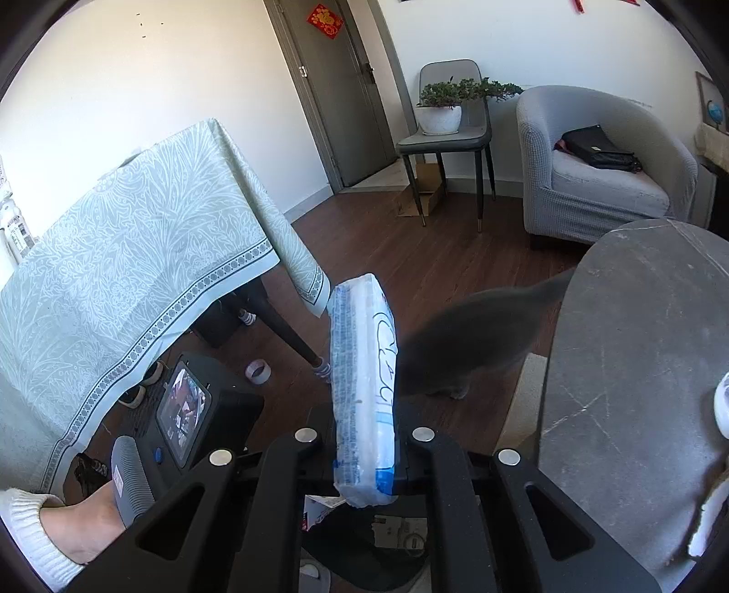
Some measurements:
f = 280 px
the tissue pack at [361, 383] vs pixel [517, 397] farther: pixel [517, 397]
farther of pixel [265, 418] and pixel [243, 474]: pixel [265, 418]
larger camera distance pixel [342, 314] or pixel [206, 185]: pixel [206, 185]
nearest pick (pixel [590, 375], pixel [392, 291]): pixel [590, 375]
